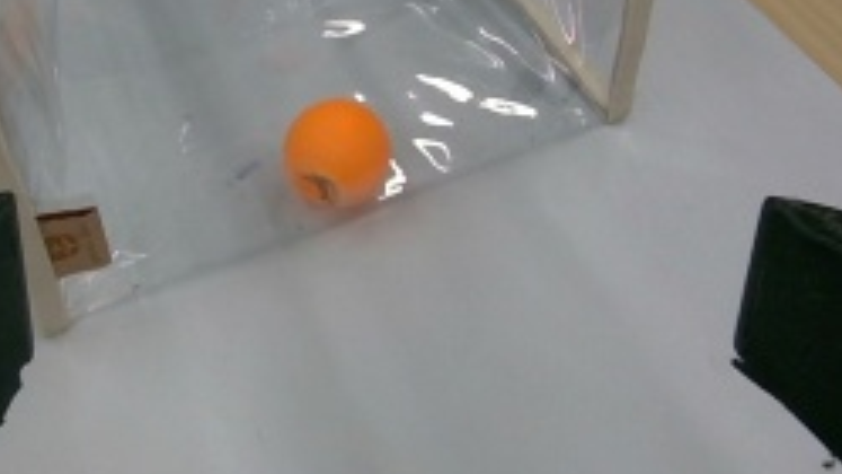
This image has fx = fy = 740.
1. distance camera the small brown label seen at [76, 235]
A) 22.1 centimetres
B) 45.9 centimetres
A)
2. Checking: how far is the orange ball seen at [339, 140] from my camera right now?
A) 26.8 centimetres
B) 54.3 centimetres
A)
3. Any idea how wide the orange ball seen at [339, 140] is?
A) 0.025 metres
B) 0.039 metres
B)
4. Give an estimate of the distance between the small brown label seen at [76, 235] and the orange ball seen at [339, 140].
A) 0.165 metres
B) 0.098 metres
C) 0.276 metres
B)
